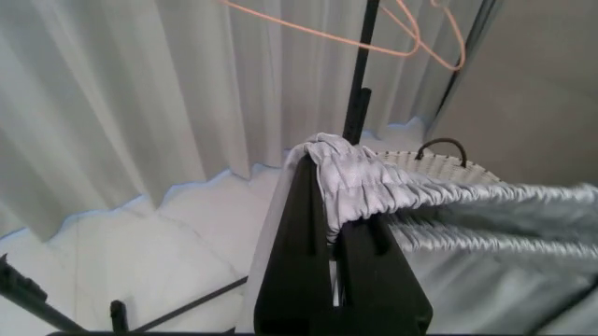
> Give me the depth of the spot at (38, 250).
1.164 m
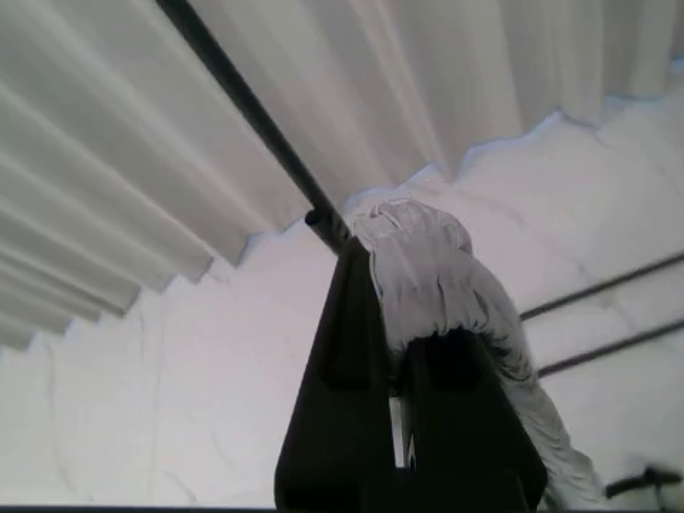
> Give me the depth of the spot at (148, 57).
1.032 m
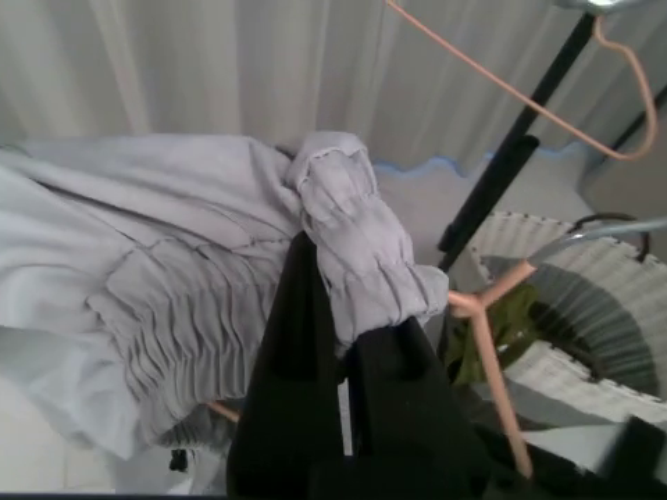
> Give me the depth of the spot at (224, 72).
1.115 m
